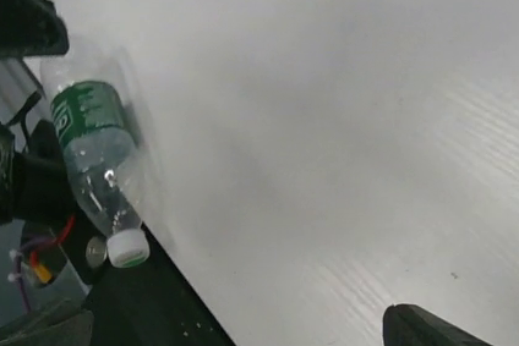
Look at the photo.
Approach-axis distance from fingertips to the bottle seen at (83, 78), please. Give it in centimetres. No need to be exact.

34 cm

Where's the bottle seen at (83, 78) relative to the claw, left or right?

Left

